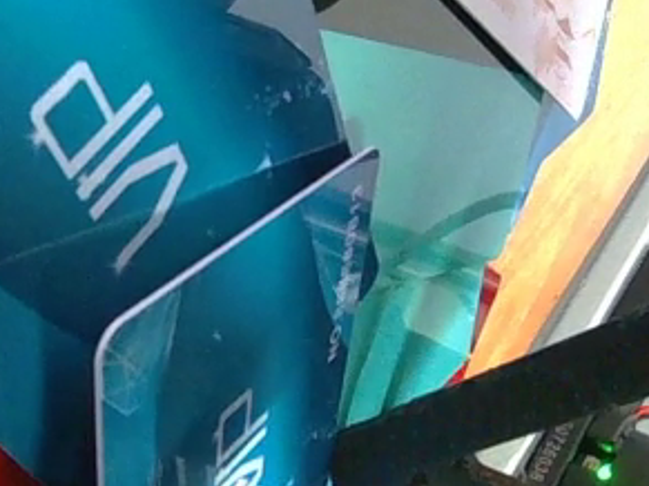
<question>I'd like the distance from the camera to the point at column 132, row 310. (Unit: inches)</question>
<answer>3 inches.</answer>
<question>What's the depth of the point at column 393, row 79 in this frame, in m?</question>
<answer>0.12 meters.</answer>
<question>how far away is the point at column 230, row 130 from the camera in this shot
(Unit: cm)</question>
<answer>9 centimeters.</answer>
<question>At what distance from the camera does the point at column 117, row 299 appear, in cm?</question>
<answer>8 centimeters.</answer>
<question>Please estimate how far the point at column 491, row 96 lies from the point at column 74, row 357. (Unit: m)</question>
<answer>0.09 meters.</answer>
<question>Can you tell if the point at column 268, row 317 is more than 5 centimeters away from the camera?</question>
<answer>Yes.</answer>
